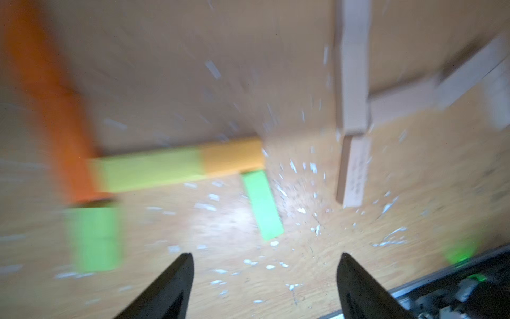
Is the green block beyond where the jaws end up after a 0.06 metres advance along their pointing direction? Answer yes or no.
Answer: yes
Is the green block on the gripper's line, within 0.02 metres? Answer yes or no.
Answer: no
